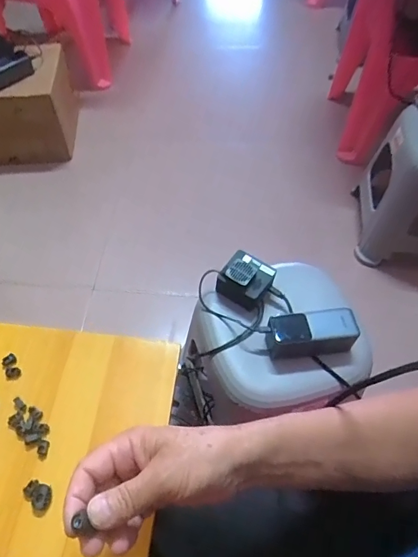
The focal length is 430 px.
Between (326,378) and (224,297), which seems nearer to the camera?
(326,378)

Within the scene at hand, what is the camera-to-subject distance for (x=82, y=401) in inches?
16.93

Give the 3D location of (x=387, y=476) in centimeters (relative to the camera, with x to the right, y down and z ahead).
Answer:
(14.7, 16.4, 35.2)

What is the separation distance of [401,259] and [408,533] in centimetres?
81.9

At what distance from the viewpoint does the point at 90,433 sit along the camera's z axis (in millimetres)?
416

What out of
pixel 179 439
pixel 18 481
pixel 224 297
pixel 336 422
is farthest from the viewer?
pixel 224 297

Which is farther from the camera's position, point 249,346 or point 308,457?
point 249,346

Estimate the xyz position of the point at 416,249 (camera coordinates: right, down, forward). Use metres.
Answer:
(0.509, -0.066, 1.110)

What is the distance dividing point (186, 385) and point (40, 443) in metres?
0.503

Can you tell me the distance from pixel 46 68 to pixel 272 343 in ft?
3.639

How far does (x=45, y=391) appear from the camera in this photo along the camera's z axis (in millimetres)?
433

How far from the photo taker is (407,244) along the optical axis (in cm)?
110.2

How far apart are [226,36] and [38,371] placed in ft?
5.375

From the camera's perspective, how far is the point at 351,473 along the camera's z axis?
1.132ft

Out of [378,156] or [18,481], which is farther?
[378,156]

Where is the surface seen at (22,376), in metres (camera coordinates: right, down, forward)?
(-0.203, 0.107, 0.442)

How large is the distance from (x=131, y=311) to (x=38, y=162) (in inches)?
24.66

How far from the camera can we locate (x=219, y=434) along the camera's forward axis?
0.312 m

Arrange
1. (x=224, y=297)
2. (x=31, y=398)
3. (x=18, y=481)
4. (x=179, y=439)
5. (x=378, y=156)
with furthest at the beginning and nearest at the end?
1. (x=378, y=156)
2. (x=224, y=297)
3. (x=31, y=398)
4. (x=18, y=481)
5. (x=179, y=439)

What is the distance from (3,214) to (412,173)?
45.48 inches

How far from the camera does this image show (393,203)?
1.013 metres

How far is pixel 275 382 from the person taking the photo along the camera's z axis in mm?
661

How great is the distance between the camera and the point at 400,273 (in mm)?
1173
